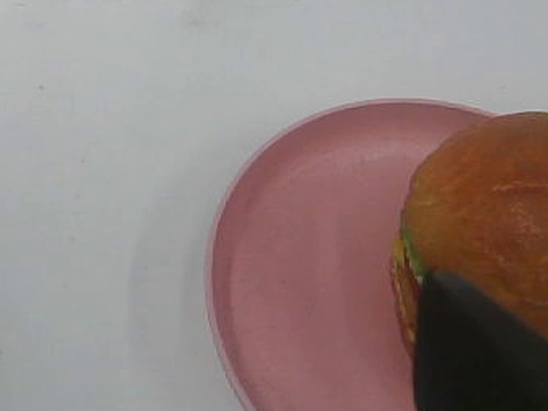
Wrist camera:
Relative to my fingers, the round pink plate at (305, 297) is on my right.
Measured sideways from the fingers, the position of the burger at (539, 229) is 12.4 cm to the right.
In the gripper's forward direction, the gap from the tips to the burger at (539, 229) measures 15.2 cm.
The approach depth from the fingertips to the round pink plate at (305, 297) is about 21.9 cm.
